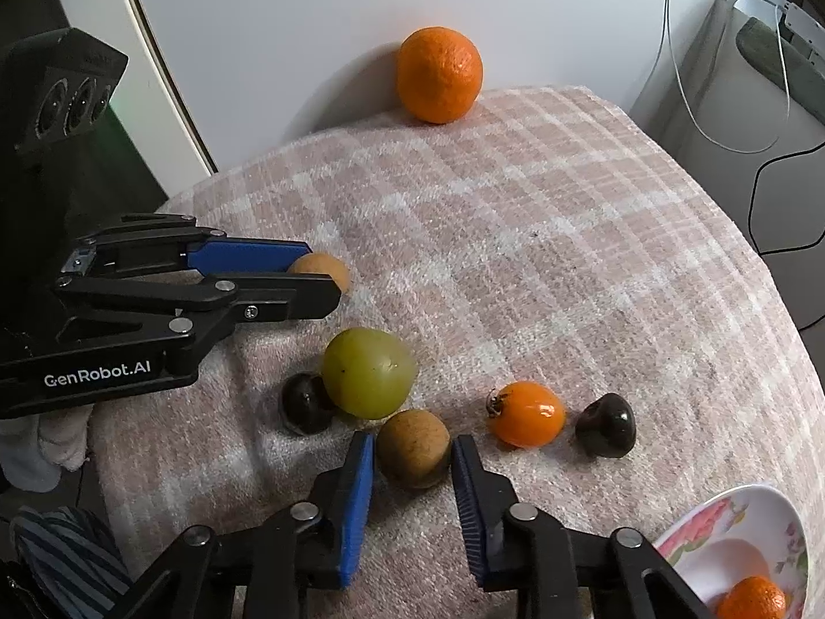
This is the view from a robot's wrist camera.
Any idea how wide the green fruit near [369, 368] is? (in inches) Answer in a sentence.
The span of the green fruit near [369, 368] from edge to edge is 1.3 inches.
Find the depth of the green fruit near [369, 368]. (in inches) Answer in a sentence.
Measured from the camera, the green fruit near [369, 368] is 4.6 inches away.
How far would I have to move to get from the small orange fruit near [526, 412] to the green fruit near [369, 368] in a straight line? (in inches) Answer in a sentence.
The distance separating the small orange fruit near [526, 412] and the green fruit near [369, 368] is roughly 2.2 inches.
